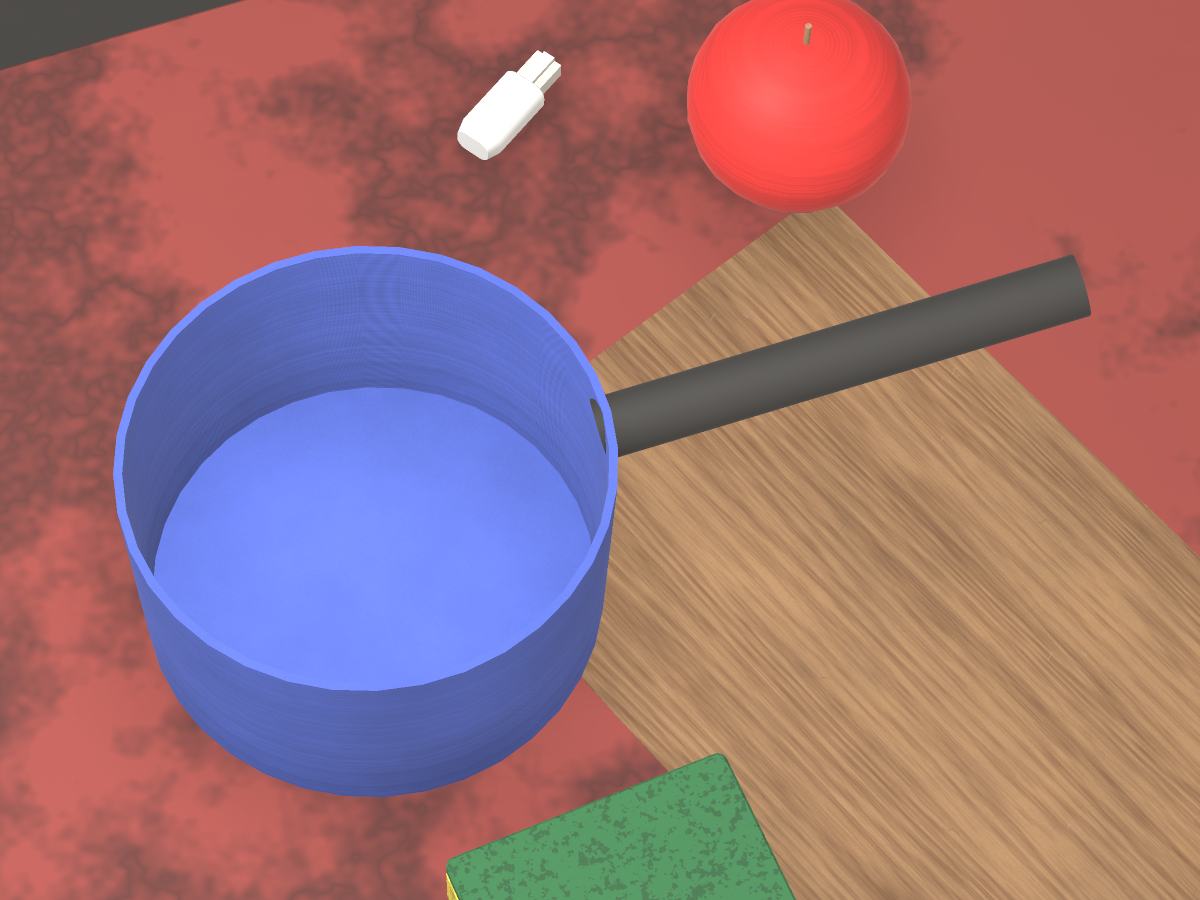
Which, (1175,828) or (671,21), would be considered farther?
(671,21)

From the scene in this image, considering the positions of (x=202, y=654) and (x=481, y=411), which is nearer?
(x=202, y=654)

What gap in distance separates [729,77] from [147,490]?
262 millimetres

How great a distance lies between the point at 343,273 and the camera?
1.27 meters

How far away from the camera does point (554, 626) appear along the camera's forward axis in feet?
3.98

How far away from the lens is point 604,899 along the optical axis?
1.22m

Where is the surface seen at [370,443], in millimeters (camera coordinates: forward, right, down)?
(1332, -84, -2)

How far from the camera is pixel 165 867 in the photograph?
4.122 ft

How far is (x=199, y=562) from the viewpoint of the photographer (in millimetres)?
1307

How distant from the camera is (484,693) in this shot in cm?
121.5

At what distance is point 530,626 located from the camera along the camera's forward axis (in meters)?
1.20

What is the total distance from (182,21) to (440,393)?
0.20 meters

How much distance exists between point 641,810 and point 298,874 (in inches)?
4.80

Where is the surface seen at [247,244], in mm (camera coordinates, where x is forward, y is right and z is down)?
(1376, -133, -78)

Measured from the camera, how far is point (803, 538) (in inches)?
52.06

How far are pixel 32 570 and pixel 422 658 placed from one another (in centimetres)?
14.6
